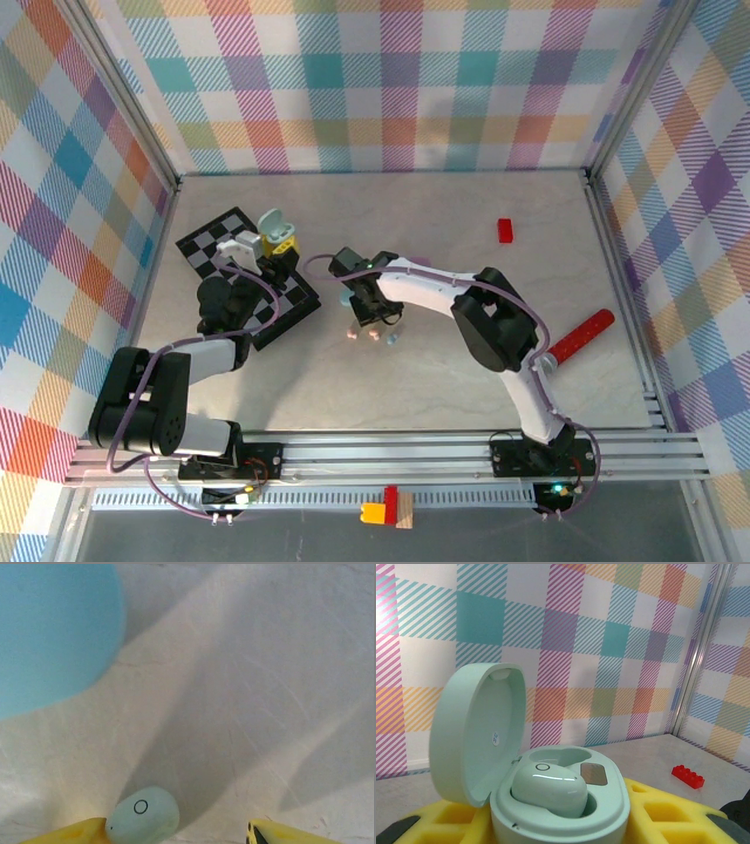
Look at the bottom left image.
- Where does the mint earbud at x=141, y=820 sit laterally compared with the fingertips? (Unit: cm) Tell me briefly.
- 1.1 centimetres left or so.
